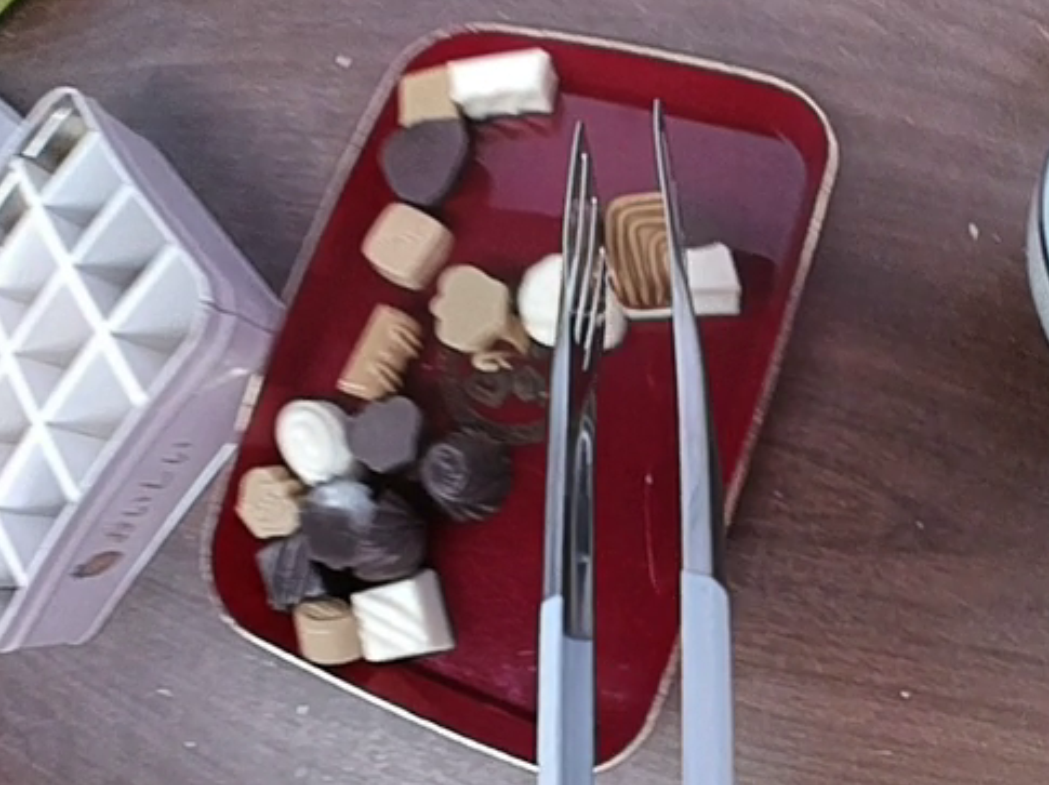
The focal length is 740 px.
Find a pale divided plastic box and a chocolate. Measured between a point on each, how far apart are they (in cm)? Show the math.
Pale divided plastic box: at (102, 327), depth: about 21.1 cm
Chocolate: at (468, 468), depth: about 22.3 cm
Offset in the image plane: about 14.6 cm
Depth offset = 22.3 - 21.1 = 1.2 cm
Distance = sqrt(offset in the image plane^2 + depth offset^2) = sqrt(14.6^2 + 1.2^2) = 14.6 cm
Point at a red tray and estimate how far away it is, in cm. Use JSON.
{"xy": [751, 143], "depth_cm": 24.0}
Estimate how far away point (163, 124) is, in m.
0.277
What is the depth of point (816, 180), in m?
0.222
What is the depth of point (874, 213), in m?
0.235
